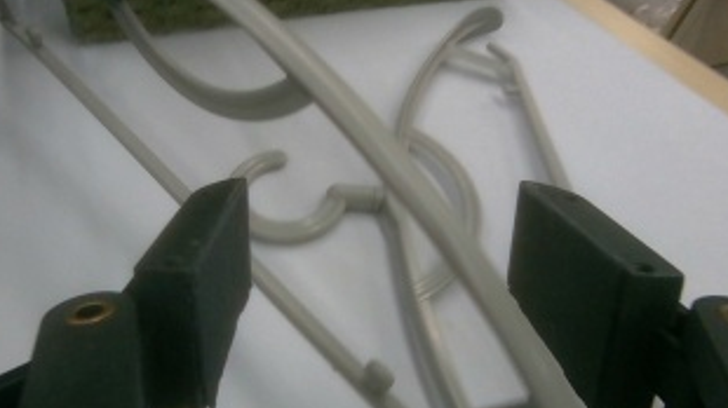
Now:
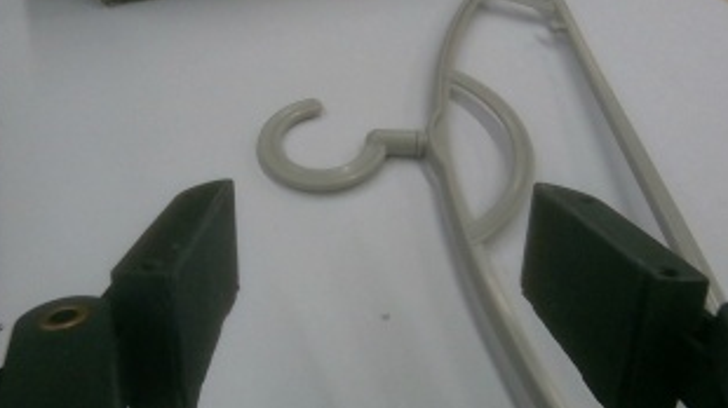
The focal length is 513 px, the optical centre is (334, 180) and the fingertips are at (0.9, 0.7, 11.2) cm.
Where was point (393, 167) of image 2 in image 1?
[351, 221]
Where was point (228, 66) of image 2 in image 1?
[199, 113]
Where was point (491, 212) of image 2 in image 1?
[439, 268]
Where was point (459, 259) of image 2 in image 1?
[407, 313]
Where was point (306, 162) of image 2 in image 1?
[268, 213]
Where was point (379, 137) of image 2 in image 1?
[339, 191]
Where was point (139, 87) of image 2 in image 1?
[111, 129]
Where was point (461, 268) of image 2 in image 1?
[409, 323]
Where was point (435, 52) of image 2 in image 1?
[397, 108]
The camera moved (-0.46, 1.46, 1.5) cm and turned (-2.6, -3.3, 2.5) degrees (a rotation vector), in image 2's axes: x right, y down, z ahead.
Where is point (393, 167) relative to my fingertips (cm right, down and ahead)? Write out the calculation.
Match in image 1: (351, 221)
Lens distortion: small
With the camera's turn undone = (351, 221) rotated by (2.6, 3.3, -2.5) degrees = (382, 196)
Shift in y = 196 − 167 = 29 px
Pixels from centre = 196 − 180 = 16 px
Depth = (focal length × move down − pixels from centre × move ahead) ÷ shift = (513 × 1.46 − 16 × 1.5) ÷ 29 = (748.98 − 24) ÷ 29 = 724.98 ÷ 29 = 25.0 cm
Right of the camera = (x − centre x) × depth ÷ focal length = (393 − 334) × 25.0 ÷ 513 = 2.9 cm
Down from the camera = (y − centre y) × depth ÷ focal length = (167 − 180) × 25.0 ÷ 513 = -0.6 cm
From the fingertips = (right, down, depth) − fingertips = (2.9, -0.6, 25.0) − (0.9, 0.7, 11.2) = (2.0, -1.3, 13.8) cm
Between the fingers? no
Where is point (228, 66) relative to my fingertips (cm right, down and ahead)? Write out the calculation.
Match in image 1: (199, 113)
Lens distortion: small
With the camera's turn undone = (199, 113) rotated by (2.6, 3.3, -2.5) degrees = (226, 96)
Shift in y = 96 − 66 = 30 px
Pixels from centre = 96 − 180 = -84 px
Depth = (focal length × move down − pixels from centre × move ahead) ÷ shift = (513 × 1.46 − (-84) × 1.5) ÷ 30 = (748.98 − (-126)) ÷ 30 = 874.98 ÷ 30 = 29.2 cm
Right of the camera = (x − centre x) × depth ÷ focal length = (228 − 334) × 29.2 ÷ 513 = -6.0 cm
Down from the camera = (y − centre y) × depth ÷ focal length = (66 − 180) × 29.2 ÷ 513 = -6.5 cm
From the fingertips = (right, down, depth) − fingertips = (-6.0, -6.5, 29.2) − (0.9, 0.7, 11.2) = (-6.9, -7.2, 18.0) cm
Between the fingers? no
